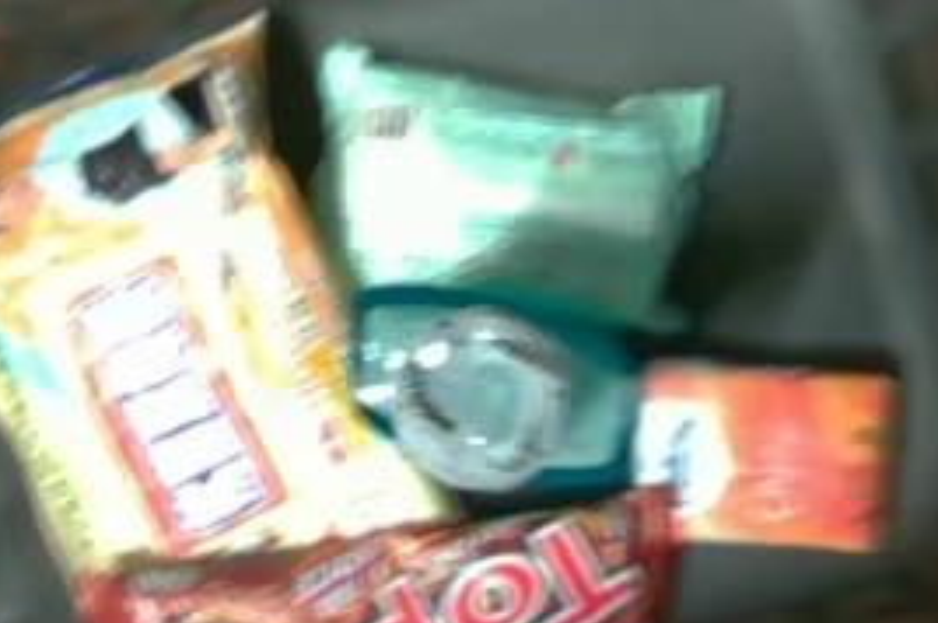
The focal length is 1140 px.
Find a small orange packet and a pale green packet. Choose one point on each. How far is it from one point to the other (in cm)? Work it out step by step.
Small orange packet: at (768, 439), depth ≈ 34.9 cm
Pale green packet: at (495, 183), depth ≈ 35.5 cm
Difference in the image plane ≈ 11.5 cm
Depth difference = 35.5 − 34.9 = 0.6 cm
Distance = √(difference in the image plane² + depth difference²) = √(11.5² + 0.6²) = 11.5 cm
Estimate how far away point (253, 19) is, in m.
0.364
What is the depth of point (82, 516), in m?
0.340
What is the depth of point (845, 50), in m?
0.379
